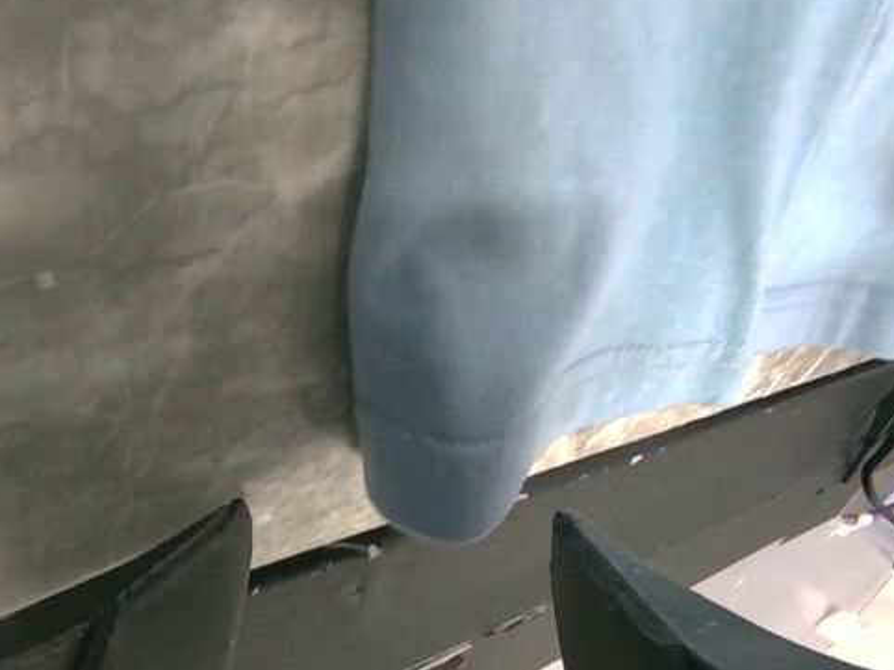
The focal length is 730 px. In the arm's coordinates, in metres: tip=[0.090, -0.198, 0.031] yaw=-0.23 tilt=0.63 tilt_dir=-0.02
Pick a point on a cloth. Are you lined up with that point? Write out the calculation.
Cloth: pixel (635, 192)
Where the gripper would land if lowered vertically: (375, 495)
Gap right in the image ≈ 0.064 m
Gap up in the image ≈ 0.051 m
Image right, in the arm's axes = (cos(yaw), sin(yaw)) = (cos(-0.23), sin(-0.23)) = (0.974, -0.228)
Image up, in the arm's axes = (-sin(yaw), cos(yaw)) = (0.228, 0.974)
Move = gap right × image right + gap up × image up = 0.064 × (0.974, -0.228) + 0.051 × (0.228, 0.974) = (0.074, 0.035) m
Goal = tip + move = (0.090, -0.198) + (0.074, 0.035) = (0.164, -0.163) m
Distance to move = √(0.074² + 0.035²) = 0.082 m
Lined up (within 0.02 m)? 0.082 ≥ 0.02, so no
